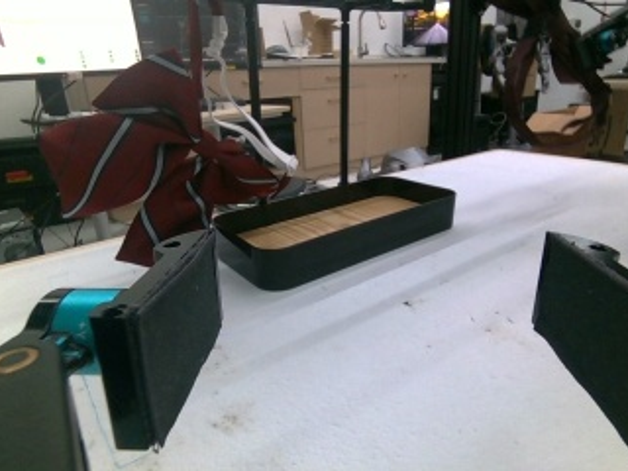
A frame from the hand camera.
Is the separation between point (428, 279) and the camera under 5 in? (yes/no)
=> No.
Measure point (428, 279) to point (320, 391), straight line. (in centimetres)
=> Roughly 12.8 cm.
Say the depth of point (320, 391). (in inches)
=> Roughly 7.7 in.
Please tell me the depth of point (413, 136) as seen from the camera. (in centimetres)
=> Roughly 365.2 cm.
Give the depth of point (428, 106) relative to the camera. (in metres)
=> Roughly 3.667 m.
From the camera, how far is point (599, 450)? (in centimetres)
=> Roughly 15.4 cm.
